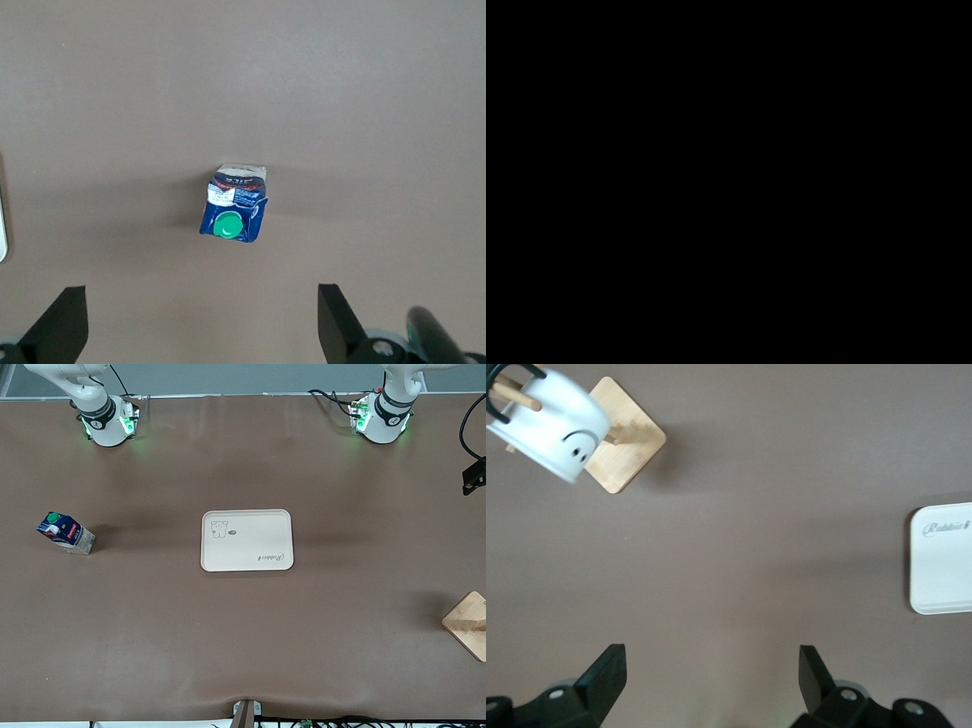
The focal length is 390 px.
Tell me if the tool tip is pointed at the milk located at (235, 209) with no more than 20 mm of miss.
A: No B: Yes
A: No
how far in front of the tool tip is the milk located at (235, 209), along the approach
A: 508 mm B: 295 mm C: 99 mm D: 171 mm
B: 295 mm
